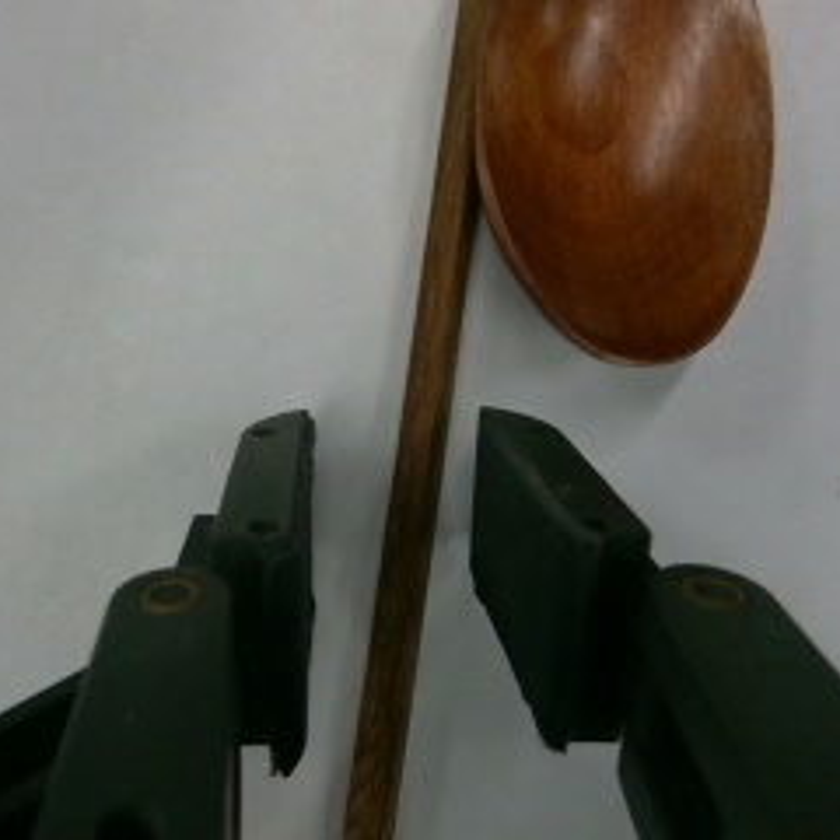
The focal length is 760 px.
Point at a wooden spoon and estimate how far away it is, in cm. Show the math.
Location: (624, 82)
Edges: (481, 182), (768, 182)
Size in the image = 768 - 481 = 287 px
Real size ≈ 3.9 cm
Depth = focal length · real size / size in the image = 760 · 3.9 / 287 = 10.3 cm
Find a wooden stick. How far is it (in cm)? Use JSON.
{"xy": [411, 474], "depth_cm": 11.4}
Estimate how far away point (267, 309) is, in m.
0.11
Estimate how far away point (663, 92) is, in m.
0.11
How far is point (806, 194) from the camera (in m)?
0.12
